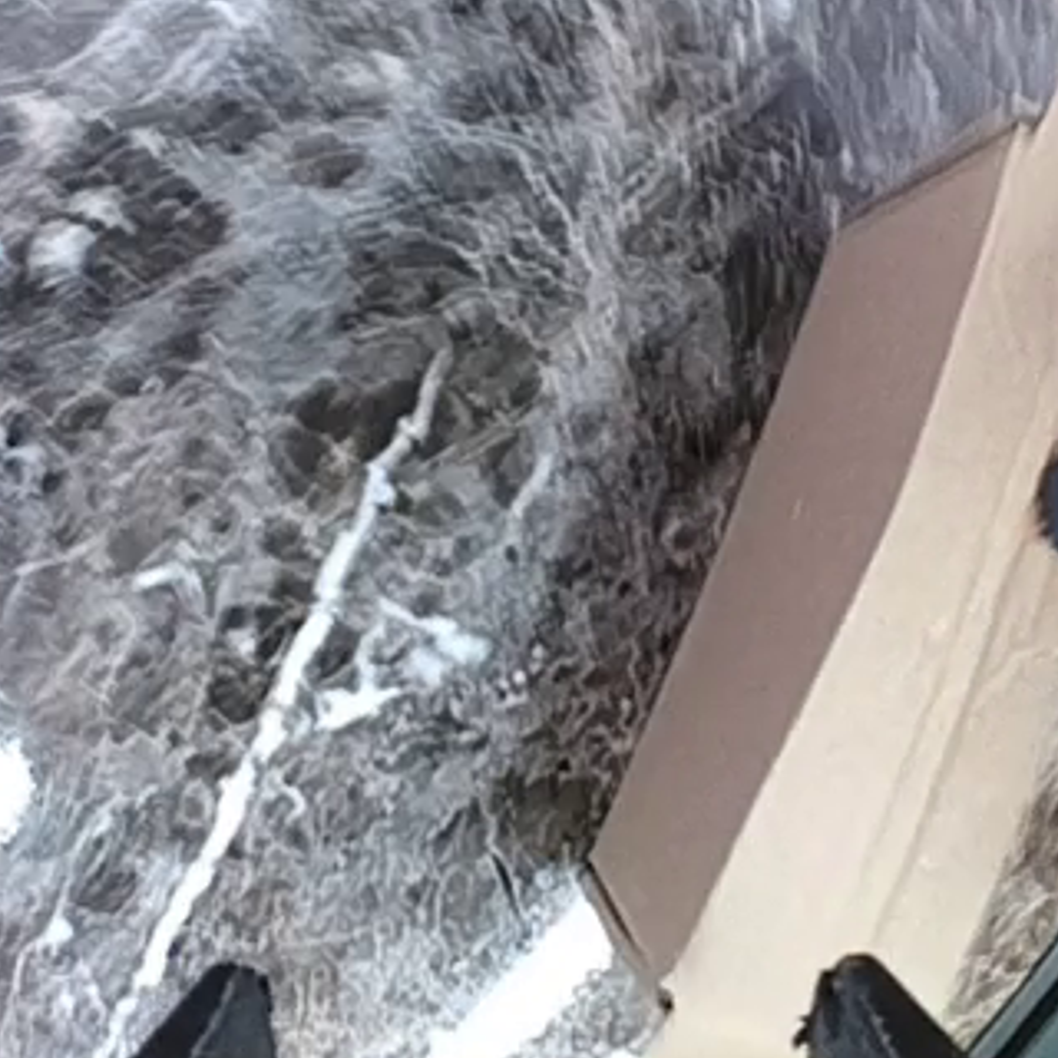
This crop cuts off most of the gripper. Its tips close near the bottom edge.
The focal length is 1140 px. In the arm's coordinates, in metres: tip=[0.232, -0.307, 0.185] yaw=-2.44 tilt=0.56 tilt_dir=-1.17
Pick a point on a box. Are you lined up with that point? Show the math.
Box: pixel (828, 785)
Where the gripper would land: (419, 726)
Gap right in the picture ≈ 0.063 m
Gap up in the picture ≈ 0.000 m
Picture right, in the arm's axes = (cos(yaw), sin(yaw)) = (cos(-2.44), sin(-2.44)) = (-0.764, -0.645)
Picture up, in the arm's axes = (-sin(yaw), cos(yaw)) = (0.645, -0.764)
Move = gap right × picture right + gap up × picture up = 0.063 × (-0.764, -0.645) + 0.000 × (0.645, -0.764) = (-0.048, -0.041) m
Target = tip + move = (0.232, -0.307) + (-0.048, -0.041) = (0.184, -0.348) m
Distance to move = √((-0.048)² + (-0.041)²) = 0.063 m
Lined up (within 0.02 m)? 0.063 ≥ 0.02, so no
